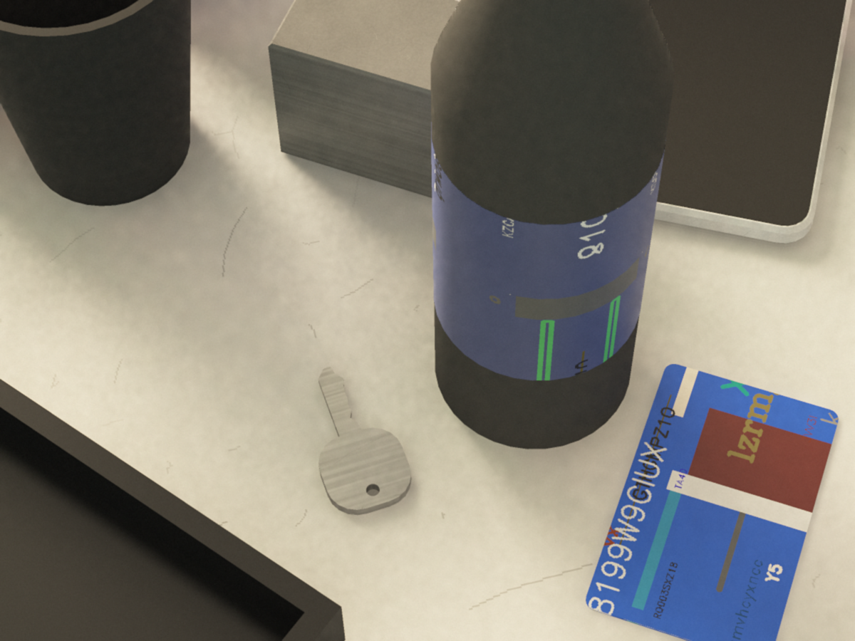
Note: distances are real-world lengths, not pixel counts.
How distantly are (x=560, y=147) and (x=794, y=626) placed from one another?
0.170m

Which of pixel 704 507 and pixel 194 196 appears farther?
pixel 194 196

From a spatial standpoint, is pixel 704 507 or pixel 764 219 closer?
pixel 704 507

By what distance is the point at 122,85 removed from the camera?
0.568 m

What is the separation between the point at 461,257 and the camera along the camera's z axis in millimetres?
508

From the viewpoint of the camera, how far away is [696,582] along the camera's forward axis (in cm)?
55.0

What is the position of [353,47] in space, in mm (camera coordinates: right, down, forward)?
(-22, -83, 589)

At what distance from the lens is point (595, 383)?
55.2 centimetres

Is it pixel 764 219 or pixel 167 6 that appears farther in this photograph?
pixel 764 219

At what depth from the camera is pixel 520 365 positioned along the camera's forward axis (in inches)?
21.10

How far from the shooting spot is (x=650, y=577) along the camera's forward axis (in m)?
0.551

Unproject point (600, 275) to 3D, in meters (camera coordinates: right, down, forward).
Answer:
(0.045, -0.012, 0.503)

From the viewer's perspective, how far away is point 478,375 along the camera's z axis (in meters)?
0.550

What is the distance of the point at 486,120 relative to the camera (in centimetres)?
45.7

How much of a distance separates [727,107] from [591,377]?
132 mm

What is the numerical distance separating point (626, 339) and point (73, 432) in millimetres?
160

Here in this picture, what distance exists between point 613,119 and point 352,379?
0.537 ft
